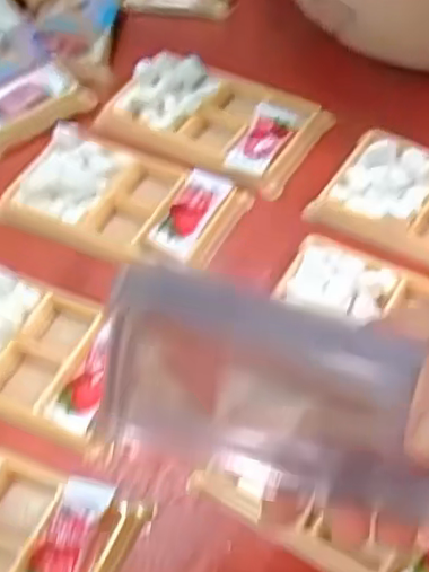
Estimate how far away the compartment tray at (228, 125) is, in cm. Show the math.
Edges: (123, 85), (305, 157)
Actual size ≈ 12.7 cm
Apparent size = √((305 − 123)² + (157 − 85)²) = 196 px
Focal length ≈ 720 px
Distance = focal length × actual size / apparent size = 720 × 12.7 / 196 = 46.7 cm
